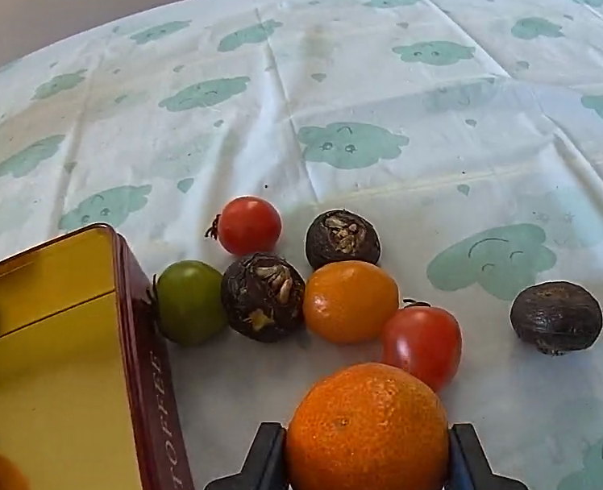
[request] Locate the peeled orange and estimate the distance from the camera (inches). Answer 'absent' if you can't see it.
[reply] absent
[request] At what distance from the camera does the surface at column 52, row 288 appear, in inches? Roughly is fine. Digits only.
[reply] 9
[request] For this image, determine the depth of the gold tin. Report lengths in inches. Roughly is fine. Digits only. Answer 'absent' if you can't see it.
[reply] 9
[request] Locate the big orange with one point. Answer 'absent' if you can't see it.
[reply] column 368, row 446
[request] Taking depth into account, what's the distance between the surface at column 550, row 407 and the surface at column 547, row 462, in inches? Roughly is fine. Digits only.
[reply] 1
